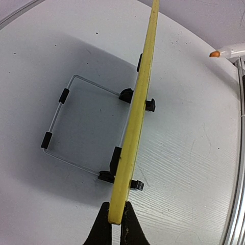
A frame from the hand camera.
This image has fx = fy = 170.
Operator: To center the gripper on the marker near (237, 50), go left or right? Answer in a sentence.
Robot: With the gripper as reference, the marker near (237, 50) sits to the right.
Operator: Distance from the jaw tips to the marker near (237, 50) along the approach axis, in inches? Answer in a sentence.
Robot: The forward distance from the fingertips along the gripper's axis to the marker near (237, 50) is 1.2 in.
